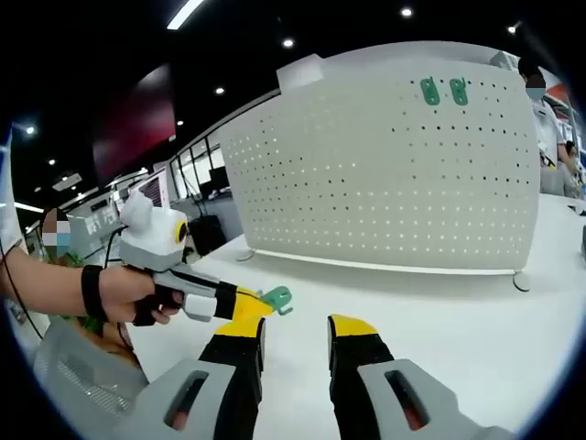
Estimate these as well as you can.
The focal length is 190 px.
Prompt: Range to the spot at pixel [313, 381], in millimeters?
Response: 175

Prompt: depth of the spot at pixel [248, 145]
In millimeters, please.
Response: 421

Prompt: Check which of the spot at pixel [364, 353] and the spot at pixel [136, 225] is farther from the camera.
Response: spot at pixel [136, 225]

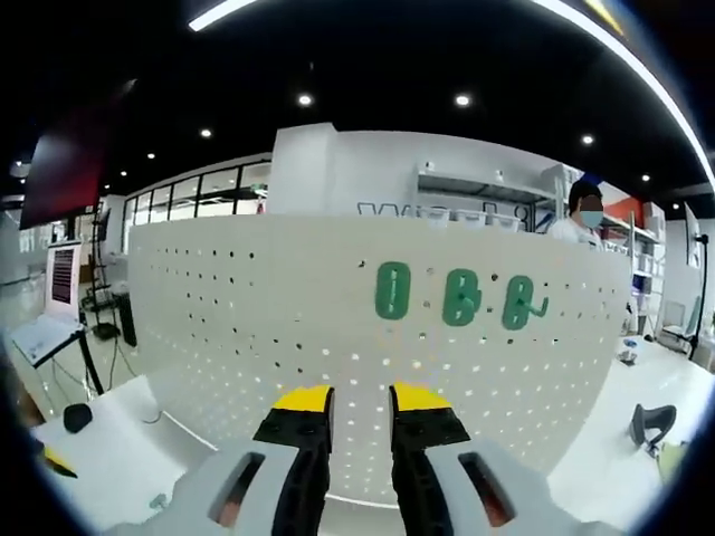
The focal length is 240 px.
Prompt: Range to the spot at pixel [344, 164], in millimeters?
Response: 2599

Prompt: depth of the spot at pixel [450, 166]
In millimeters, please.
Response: 2400

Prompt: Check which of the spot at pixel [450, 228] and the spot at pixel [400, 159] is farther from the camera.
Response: spot at pixel [400, 159]

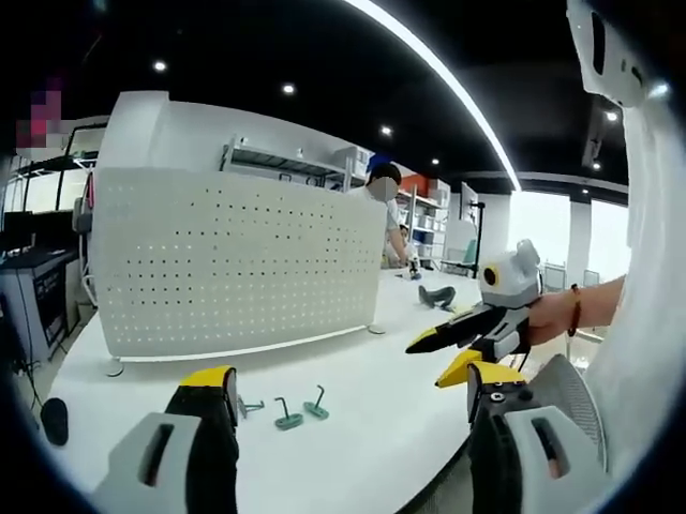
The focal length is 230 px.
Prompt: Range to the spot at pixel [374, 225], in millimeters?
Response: 626

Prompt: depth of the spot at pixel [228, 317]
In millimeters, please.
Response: 408

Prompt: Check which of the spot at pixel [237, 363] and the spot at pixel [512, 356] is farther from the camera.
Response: spot at pixel [512, 356]

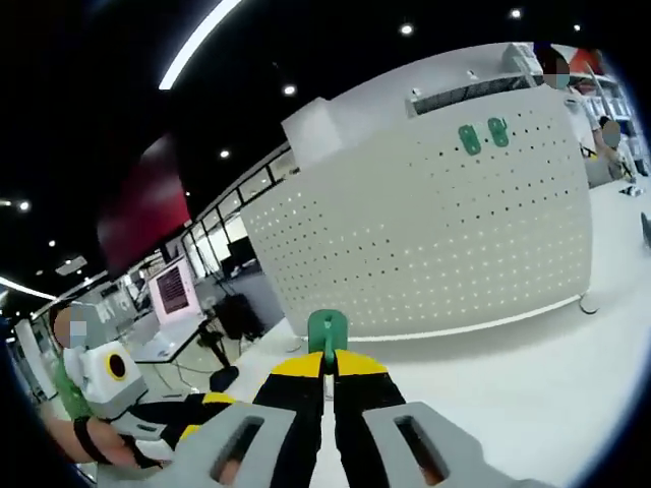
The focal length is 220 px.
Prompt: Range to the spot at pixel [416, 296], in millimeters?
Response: 355

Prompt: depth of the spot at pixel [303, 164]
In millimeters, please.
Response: 2778

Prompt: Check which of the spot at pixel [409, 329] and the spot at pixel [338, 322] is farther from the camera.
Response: spot at pixel [409, 329]

